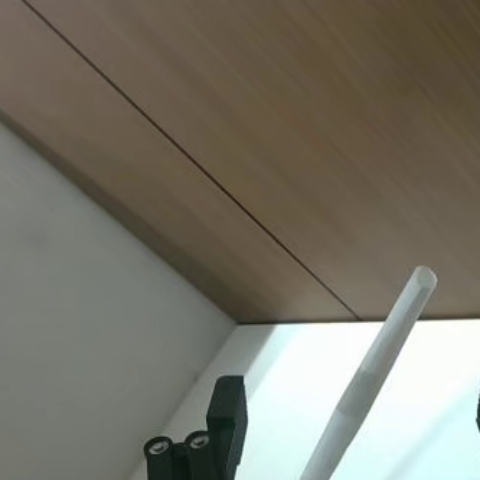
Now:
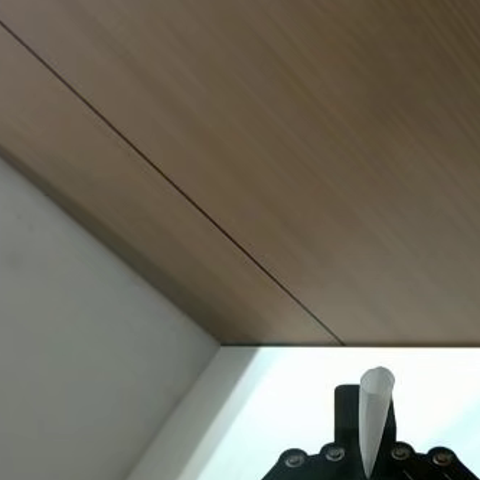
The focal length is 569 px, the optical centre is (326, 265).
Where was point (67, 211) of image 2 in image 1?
[86, 192]
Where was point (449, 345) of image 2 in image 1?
[465, 317]
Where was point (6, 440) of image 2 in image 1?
[31, 415]
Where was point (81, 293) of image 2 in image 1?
[101, 272]
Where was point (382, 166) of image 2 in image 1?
[403, 138]
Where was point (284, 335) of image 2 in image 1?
[301, 312]
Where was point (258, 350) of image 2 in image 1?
[275, 328]
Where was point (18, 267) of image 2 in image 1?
[39, 247]
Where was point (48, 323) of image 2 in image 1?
[69, 302]
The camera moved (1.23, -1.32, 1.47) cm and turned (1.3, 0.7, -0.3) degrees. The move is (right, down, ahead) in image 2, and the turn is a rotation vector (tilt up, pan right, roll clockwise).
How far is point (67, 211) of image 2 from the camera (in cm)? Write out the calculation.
Same point in image 1: (86, 192)
Lens distortion: small
Without the rotation = (86, 192) rotated by (-1.3, -0.7, 0.3) degrees = (79, 203)
Parallax in x = 79 − 67 = 12 px
Pixels from centre = 79 − 326 = -247 px
Depth = (focal length × move right − pixels from centre × move ahead) ÷ parallax = (569 × 1.23 − (-247) × 1.47) ÷ 12 = (699.87 − (-363.09)) ÷ 12 = 1062.96 ÷ 12 = 88.6 cm
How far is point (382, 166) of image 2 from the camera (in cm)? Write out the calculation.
Same point in image 1: (403, 138)
Lens distortion: small
Without the rotation = (403, 138) rotated by (-1.3, -0.7, 0.3) degrees = (396, 152)
Parallax in x = 396 − 382 = 14 px
Pixels from centre = 396 − 326 = 70 px
Depth = (focal length × move right − pixels from centre × move ahead) ÷ parallax = (569 × 1.23 − 70 × 1.47) ÷ 14 = (699.87 − 102.9) ÷ 14 = 596.97 ÷ 14 = 42.6 cm
